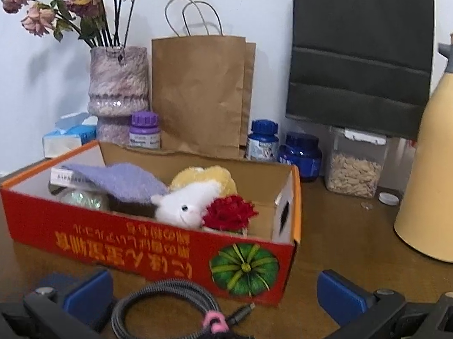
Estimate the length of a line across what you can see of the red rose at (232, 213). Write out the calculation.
Physical size ≈ 5.6 cm
Edges: (206, 213), (257, 213)
Size in the image = 257 - 206 = 51 px
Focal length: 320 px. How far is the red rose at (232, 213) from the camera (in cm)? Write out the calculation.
Distance from the camera = focal length × physical size / size in the image = 320 × 5.6 / 51 = 35.1 cm
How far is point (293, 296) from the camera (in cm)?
29.0
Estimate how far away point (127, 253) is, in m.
0.285
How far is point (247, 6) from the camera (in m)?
0.564
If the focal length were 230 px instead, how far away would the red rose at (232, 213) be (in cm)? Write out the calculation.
Distance from the camera = focal length × physical size / size in the image = 230 × 5.6 / 51 = 25.3 cm
